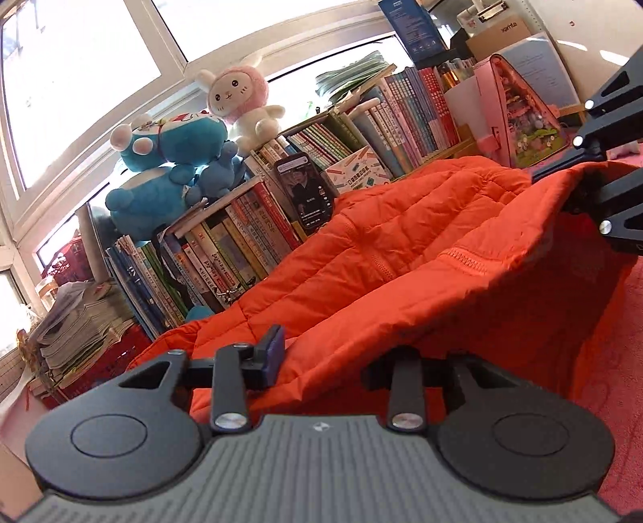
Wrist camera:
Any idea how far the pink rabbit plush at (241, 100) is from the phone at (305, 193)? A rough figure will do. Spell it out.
Two hundred seventy-two millimetres.
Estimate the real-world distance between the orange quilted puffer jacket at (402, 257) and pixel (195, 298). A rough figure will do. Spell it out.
Four hundred twenty-six millimetres.
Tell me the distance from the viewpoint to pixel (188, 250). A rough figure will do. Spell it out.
Five hundred forty-four millimetres.
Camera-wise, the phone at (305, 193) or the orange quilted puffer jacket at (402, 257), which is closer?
The orange quilted puffer jacket.
